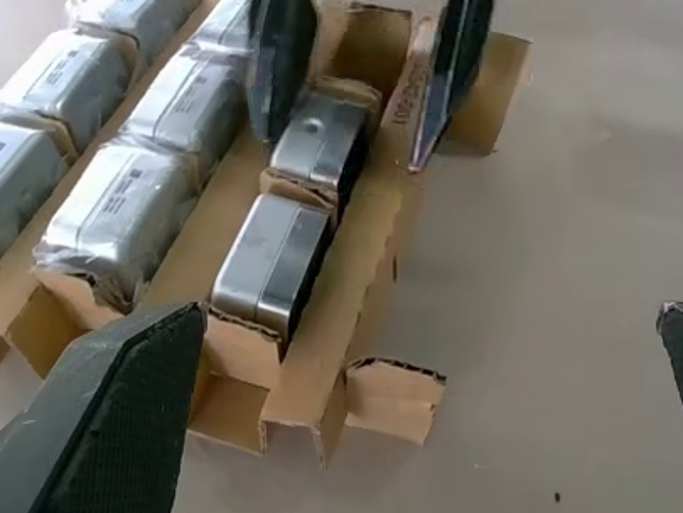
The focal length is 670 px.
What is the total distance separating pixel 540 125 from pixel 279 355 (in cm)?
16.2

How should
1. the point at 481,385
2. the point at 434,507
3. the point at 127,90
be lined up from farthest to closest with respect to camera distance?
the point at 127,90
the point at 481,385
the point at 434,507

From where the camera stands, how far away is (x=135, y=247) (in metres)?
0.181

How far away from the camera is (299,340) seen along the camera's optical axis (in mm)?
178

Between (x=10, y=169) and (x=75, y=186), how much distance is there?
22 millimetres

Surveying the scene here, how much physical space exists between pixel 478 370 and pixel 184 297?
0.092 metres

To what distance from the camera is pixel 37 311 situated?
0.611 feet

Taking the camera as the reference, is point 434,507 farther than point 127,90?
No

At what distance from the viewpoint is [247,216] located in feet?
0.626

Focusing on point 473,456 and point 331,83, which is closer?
point 473,456

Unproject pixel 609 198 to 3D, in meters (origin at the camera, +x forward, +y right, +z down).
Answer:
(0.251, 0.103, -0.022)

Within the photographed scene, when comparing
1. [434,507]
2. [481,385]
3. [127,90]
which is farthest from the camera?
[127,90]

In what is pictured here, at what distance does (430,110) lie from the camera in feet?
0.656

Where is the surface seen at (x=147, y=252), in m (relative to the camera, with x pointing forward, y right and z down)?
(0.185, -0.053, -0.001)

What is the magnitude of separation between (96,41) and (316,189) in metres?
0.097

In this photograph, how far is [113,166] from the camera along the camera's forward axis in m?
0.195

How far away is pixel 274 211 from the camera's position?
191 millimetres

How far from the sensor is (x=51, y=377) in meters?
0.074

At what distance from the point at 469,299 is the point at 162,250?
100mm

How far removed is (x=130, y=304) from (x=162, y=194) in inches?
1.28

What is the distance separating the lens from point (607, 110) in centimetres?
28.2

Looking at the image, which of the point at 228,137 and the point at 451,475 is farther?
the point at 228,137

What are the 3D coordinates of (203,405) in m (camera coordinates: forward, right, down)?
(0.194, -0.040, 0.044)
